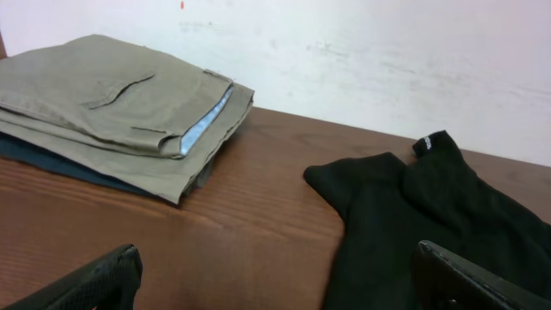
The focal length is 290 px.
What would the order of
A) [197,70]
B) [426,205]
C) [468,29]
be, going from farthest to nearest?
[468,29] > [197,70] > [426,205]

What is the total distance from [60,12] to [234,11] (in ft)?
1.10

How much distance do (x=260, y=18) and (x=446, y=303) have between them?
1.784 feet

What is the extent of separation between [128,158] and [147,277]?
0.13 meters

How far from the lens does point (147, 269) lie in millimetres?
259

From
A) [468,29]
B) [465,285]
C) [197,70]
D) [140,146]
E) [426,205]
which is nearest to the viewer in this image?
[465,285]

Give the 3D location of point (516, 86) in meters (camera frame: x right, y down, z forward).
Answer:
(0.480, -0.137, 0.566)

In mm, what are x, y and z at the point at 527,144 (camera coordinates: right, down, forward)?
(561, -23, 630)

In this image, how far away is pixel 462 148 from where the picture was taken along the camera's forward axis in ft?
2.10

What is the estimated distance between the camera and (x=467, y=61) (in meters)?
0.55

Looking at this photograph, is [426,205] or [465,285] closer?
[465,285]

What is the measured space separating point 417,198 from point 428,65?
301 millimetres

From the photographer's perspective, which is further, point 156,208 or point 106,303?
point 156,208

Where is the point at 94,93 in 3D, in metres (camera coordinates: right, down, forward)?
(-0.232, -0.079, 0.367)

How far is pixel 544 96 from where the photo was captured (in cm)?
57.4

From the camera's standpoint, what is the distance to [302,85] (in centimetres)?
58.8

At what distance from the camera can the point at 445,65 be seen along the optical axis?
0.55 meters

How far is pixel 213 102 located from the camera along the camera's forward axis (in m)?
0.42

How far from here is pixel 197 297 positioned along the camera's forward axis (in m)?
0.25

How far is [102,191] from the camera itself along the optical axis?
1.072ft

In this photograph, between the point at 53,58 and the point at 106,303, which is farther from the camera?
the point at 53,58

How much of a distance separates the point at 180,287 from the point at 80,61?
1.217 feet

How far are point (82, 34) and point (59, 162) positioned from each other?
37.3 cm
